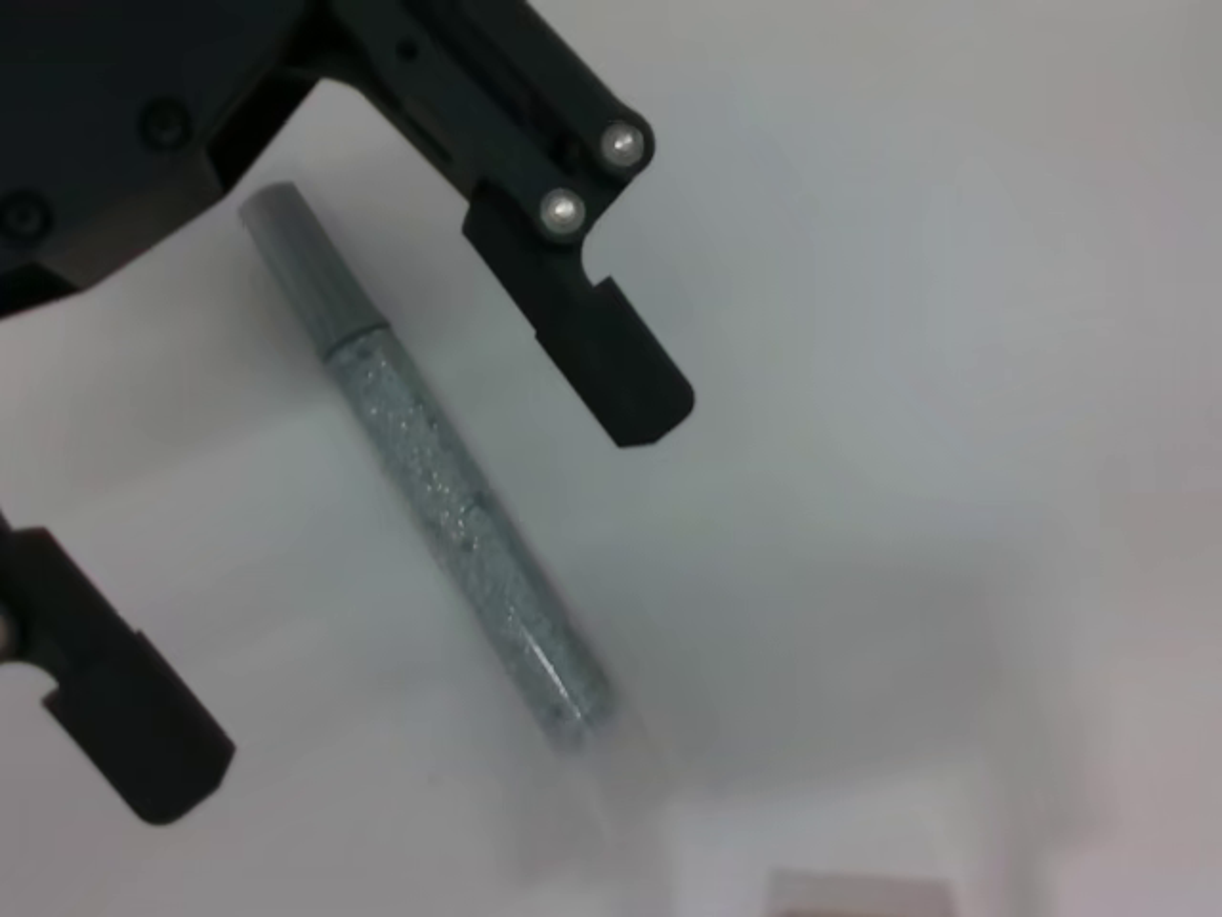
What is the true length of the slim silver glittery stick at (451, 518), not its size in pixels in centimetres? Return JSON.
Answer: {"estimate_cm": 11.1}
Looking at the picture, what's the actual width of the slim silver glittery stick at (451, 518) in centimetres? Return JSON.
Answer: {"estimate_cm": 1.4}
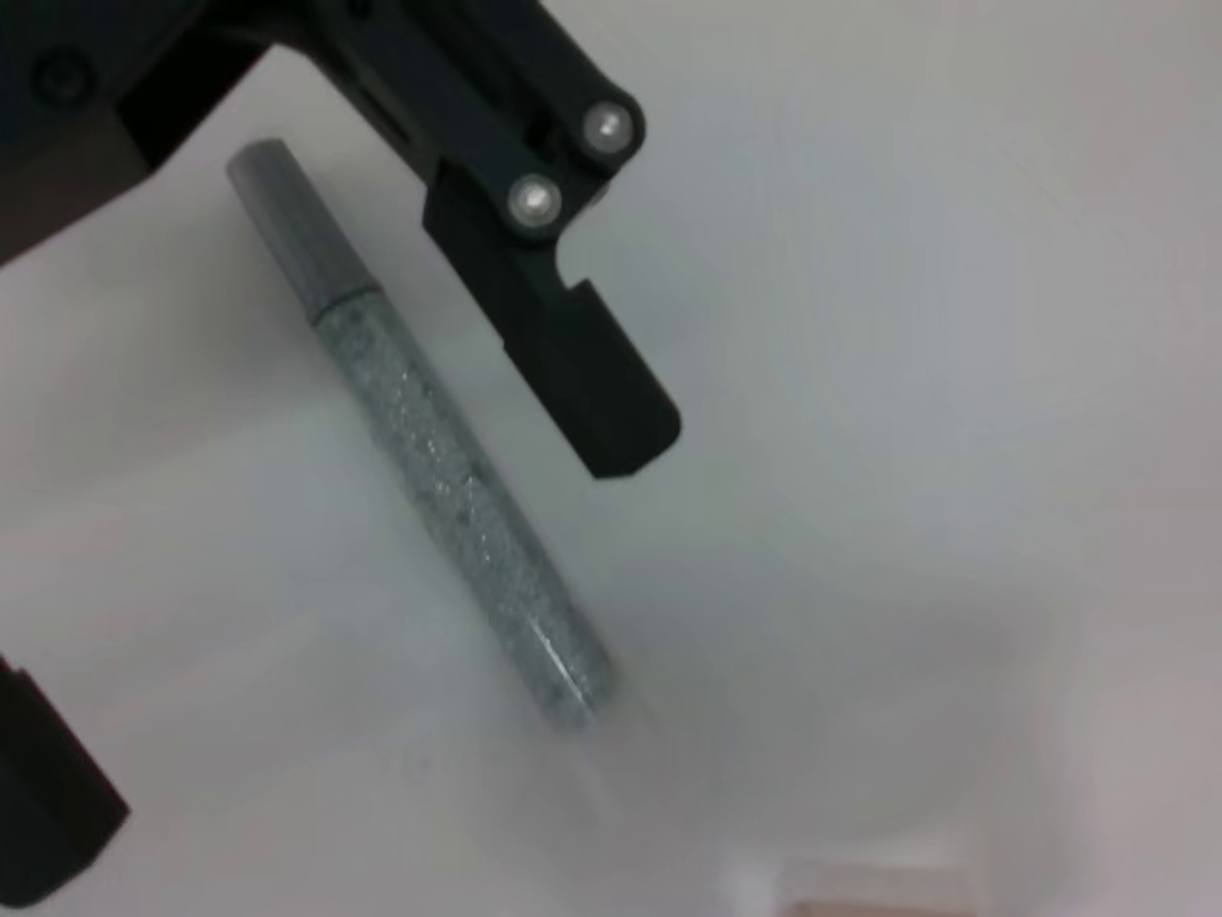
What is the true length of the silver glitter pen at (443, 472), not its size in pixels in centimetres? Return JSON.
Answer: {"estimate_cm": 11.2}
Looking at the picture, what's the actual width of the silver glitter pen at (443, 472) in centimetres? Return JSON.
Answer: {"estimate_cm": 1.4}
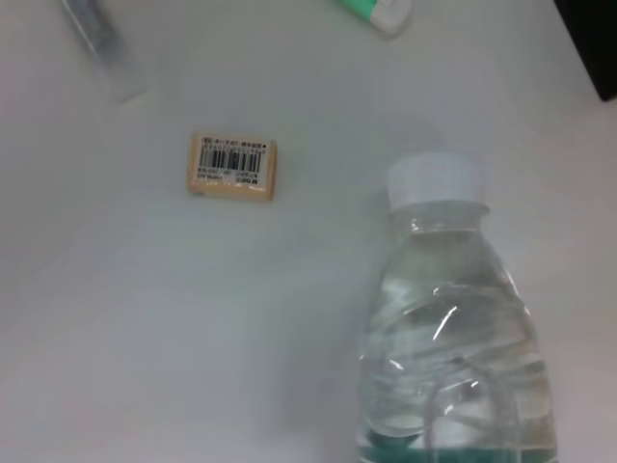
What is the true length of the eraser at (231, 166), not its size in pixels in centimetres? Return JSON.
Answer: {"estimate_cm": 3.2}
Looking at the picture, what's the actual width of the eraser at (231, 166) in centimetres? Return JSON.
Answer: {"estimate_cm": 2.2}
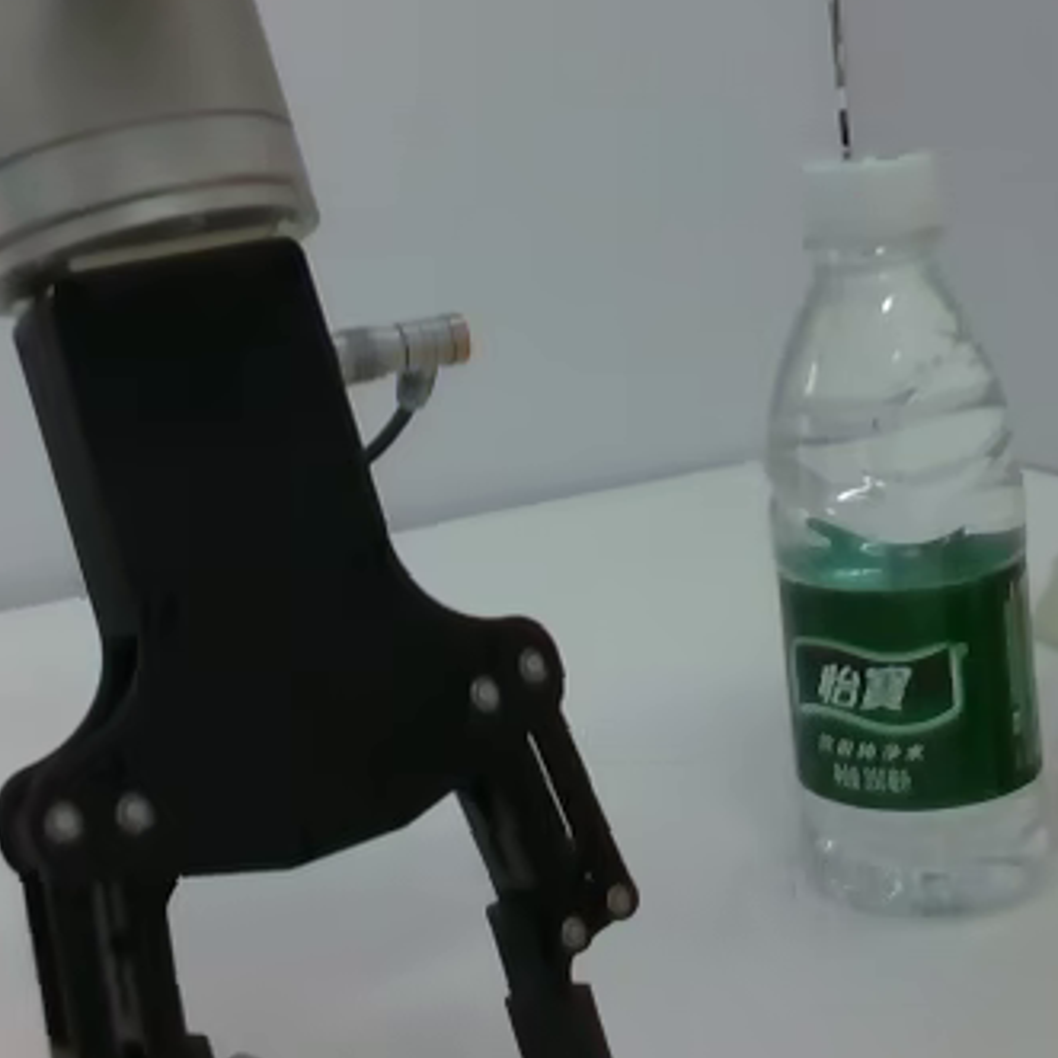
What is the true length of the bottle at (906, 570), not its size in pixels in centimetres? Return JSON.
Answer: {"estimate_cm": 17.4}
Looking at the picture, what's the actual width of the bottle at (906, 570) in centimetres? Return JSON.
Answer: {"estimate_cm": 5.7}
